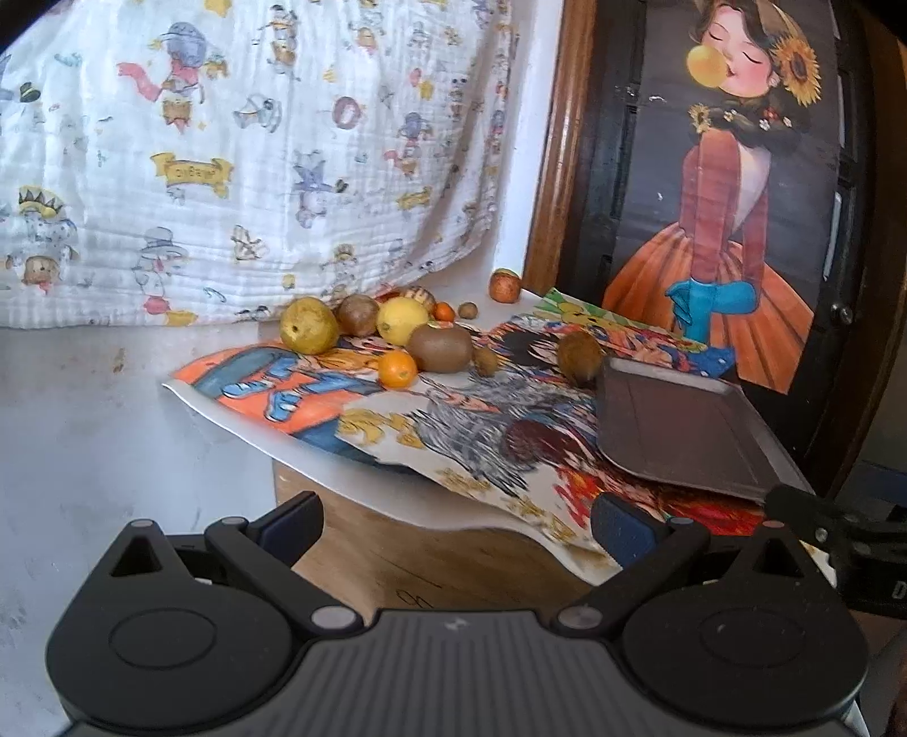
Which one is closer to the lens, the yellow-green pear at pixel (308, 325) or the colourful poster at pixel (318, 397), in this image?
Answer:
colourful poster
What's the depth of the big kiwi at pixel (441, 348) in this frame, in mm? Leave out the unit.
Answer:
376
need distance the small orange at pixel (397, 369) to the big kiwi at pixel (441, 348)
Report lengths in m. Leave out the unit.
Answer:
0.056
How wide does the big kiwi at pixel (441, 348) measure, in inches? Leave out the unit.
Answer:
1.7
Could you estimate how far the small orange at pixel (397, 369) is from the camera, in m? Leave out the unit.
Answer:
0.336
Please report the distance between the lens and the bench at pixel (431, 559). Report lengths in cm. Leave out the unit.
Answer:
38.5
